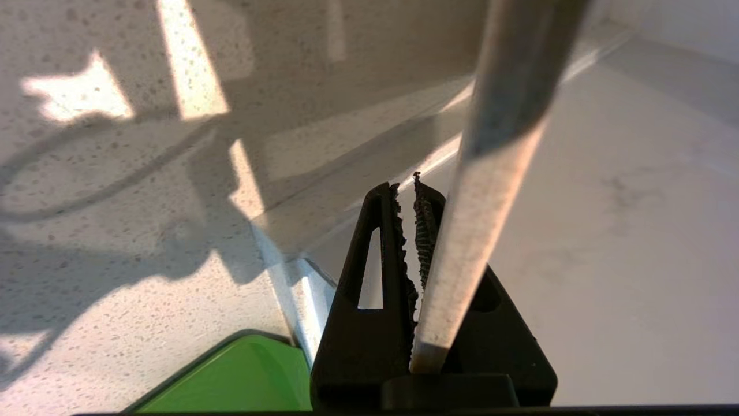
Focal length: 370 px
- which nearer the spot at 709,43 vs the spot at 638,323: spot at 638,323
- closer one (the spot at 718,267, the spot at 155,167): spot at 155,167
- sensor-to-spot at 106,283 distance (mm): 239
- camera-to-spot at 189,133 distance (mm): 222
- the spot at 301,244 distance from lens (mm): 279
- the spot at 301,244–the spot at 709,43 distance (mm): 599
